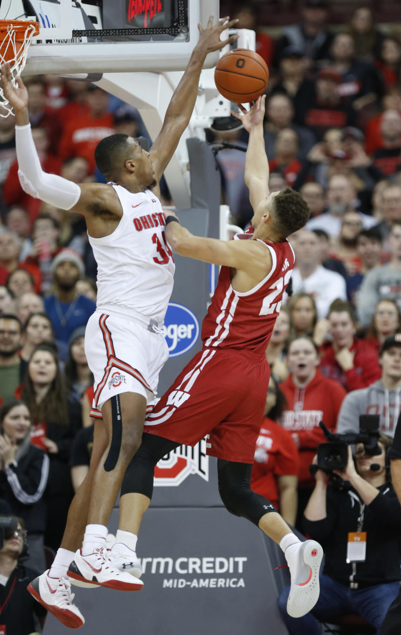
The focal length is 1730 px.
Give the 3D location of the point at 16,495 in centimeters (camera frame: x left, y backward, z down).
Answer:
(148, -1390, 142)

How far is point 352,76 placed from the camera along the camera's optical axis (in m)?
26.5

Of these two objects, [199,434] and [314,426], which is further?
[314,426]

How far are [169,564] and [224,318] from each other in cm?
305

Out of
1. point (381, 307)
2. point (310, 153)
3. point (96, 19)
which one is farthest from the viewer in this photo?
point (310, 153)

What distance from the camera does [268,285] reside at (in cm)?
987

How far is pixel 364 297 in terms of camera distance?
18.2m

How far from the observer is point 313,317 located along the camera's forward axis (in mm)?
17266

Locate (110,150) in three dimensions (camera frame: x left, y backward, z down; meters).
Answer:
(0.51, -9.95, -0.96)

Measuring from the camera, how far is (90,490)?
31.2 ft

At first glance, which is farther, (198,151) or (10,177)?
(10,177)

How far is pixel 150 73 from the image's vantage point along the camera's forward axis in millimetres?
12273

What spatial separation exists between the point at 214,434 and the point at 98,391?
875mm

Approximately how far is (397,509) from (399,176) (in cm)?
1116

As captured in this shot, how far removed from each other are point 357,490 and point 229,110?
3.67m

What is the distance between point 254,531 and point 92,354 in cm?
346

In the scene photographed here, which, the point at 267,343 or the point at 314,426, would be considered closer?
the point at 267,343

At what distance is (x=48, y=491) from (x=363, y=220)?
7792 mm

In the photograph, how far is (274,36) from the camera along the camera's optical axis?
101 ft

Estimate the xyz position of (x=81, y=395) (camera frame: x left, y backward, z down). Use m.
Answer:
(1.12, -16.27, 0.73)

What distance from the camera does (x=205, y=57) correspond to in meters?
10.3

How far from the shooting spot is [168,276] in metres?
10.1

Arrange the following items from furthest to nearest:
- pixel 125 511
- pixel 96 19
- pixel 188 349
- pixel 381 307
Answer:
1. pixel 381 307
2. pixel 188 349
3. pixel 96 19
4. pixel 125 511
